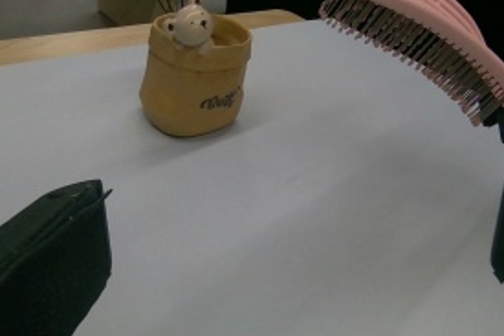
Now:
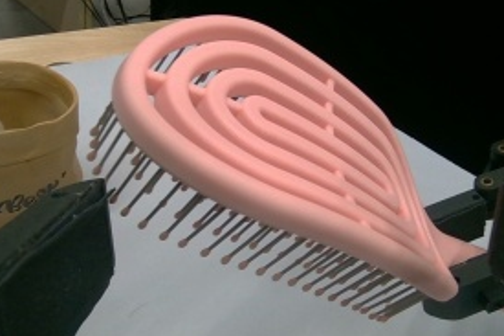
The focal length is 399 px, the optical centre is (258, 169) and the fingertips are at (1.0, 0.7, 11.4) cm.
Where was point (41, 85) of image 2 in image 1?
[221, 30]
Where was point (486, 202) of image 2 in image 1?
out of view
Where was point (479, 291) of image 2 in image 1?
out of view
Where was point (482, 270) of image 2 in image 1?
out of view
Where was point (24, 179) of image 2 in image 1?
[220, 84]
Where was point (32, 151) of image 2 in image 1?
[228, 64]
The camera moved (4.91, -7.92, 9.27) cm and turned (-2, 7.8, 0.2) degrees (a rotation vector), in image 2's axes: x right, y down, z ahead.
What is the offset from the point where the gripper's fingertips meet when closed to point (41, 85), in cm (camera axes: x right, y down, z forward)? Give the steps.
Match in image 1: (221, 30)
Lens distortion: small
With the camera's turn undone = (221, 30) rotated by (2, -7.8, -0.2) degrees = (164, 11)
Disparity in x = 164 - 41 = 123 px
Pixels from centre = 164 - 258 = -94 px
Depth = (focal length × move right - pixels from centre × move ahead) / disparity = (399 × 4.91 - (-94) × 9.27) / 123 = (1959.09 - (-871.38)) / 123 = 2830.47 / 123 = 23.0 cm
Right of the camera ≈ -12.7 cm
Down from the camera ≈ -4.9 cm
Offset = (right, down, depth) - fingertips = (-12.7, -4.9, 23.0) - (1.0, 0.7, 11.4) = (-13.7, -5.6, 11.6) cm
Would closing now pinch that exact spot? no
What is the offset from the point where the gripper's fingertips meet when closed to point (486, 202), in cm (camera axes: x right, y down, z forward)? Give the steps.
Match in image 1: out of view, so can't triangulate
Estimated depth ≈ 16.2 cm
Right of the camera = (x - centre x) × depth / focal length = (486 - 258) × 16.2 / 399 = 9.3 cm
Down from the camera = (y - centre y) × depth / focal length = (202 - 169) × 16.2 / 399 = 1.3 cm
Offset = (right, down, depth) - fingertips = (9.3, 1.3, 16.2) - (1.0, 0.7, 11.4) = (8.3, 0.6, 4.8) cm
Would closing now pinch that exact spot? no
